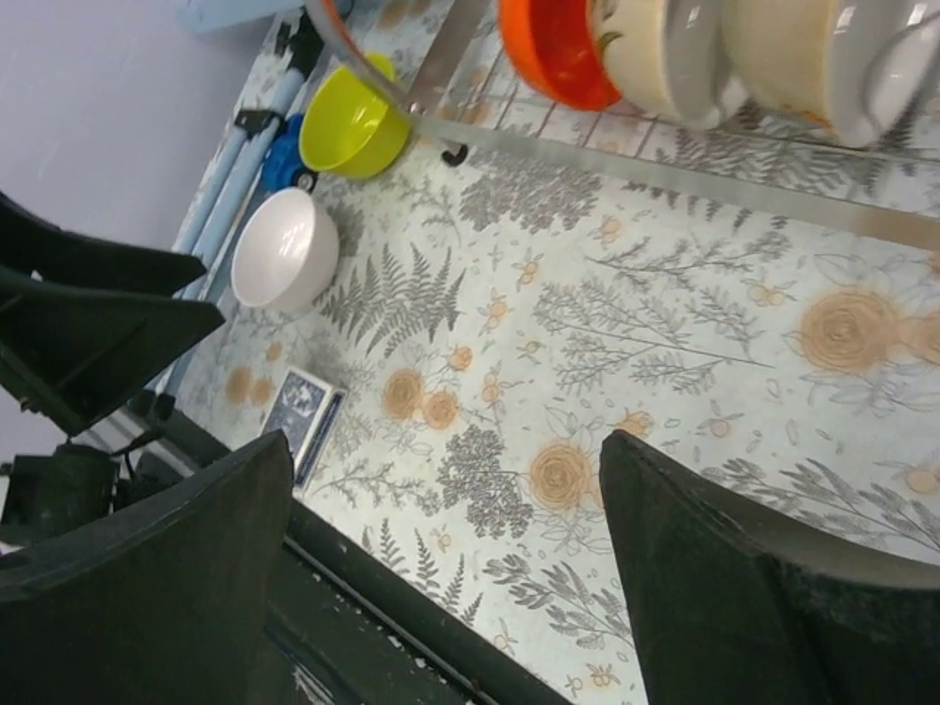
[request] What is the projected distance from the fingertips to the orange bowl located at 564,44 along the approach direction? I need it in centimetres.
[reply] 28.8
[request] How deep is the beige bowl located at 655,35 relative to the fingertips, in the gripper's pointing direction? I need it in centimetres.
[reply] 20.5
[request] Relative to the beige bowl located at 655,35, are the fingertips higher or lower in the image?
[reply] lower
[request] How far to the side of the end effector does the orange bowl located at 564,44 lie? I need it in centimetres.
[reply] 6.7 right
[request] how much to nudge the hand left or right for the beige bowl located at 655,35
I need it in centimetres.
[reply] 9.2 right
